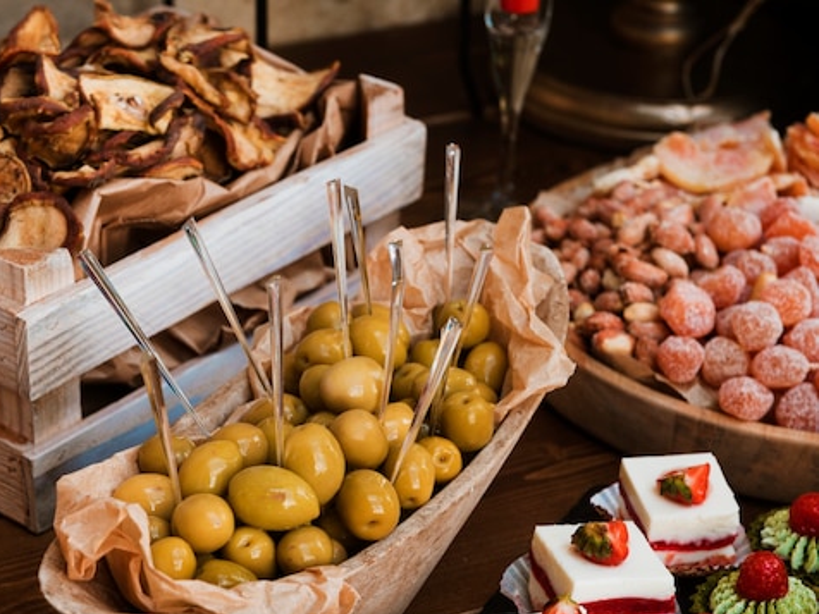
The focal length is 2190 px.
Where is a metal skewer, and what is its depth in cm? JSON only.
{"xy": [277, 362], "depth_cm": 75.9}
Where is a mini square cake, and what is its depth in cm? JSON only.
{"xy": [604, 583], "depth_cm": 78.5}
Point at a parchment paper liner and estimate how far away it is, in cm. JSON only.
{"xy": [327, 585], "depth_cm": 72.7}
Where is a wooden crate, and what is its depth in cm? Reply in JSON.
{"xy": [36, 315], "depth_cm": 83.2}
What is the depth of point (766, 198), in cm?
100.7
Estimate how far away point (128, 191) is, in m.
0.900
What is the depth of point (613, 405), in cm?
93.1
